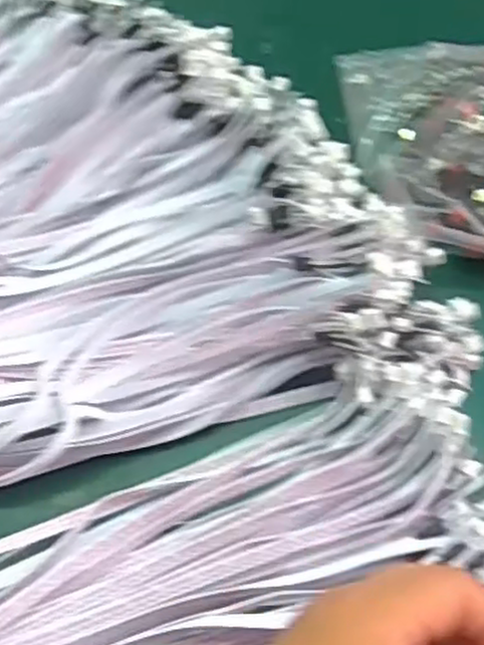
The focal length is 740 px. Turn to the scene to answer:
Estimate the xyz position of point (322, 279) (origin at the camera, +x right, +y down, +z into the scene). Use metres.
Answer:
(0.043, -0.022, 0.385)

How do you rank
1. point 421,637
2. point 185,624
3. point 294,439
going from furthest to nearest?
point 294,439 → point 185,624 → point 421,637

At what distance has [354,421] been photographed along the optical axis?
0.370 metres

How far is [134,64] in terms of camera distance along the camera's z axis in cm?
49.3

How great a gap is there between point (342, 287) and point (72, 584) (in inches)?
7.50

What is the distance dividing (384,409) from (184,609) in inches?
5.27

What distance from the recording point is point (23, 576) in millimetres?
336

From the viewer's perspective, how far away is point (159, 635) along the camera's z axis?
328mm

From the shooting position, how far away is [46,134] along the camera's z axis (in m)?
0.477

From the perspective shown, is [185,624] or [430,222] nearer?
[185,624]

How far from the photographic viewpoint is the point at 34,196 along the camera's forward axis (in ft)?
1.504

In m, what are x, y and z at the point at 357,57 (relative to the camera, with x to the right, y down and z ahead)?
(0.081, -0.183, 0.510)

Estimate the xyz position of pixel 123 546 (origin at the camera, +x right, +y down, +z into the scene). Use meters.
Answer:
(-0.055, 0.104, 0.346)

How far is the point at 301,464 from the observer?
0.359 m

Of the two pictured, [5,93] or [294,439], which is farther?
[5,93]

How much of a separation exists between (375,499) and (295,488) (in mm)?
38

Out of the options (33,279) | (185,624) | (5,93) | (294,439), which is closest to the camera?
(185,624)

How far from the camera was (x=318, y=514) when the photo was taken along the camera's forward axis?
13.63 inches

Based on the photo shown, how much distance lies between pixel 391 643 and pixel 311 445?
0.458 ft

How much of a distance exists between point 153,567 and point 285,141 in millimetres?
246

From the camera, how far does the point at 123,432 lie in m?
0.388

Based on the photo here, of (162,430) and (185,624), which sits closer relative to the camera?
(185,624)

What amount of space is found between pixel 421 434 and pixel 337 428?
0.042 meters
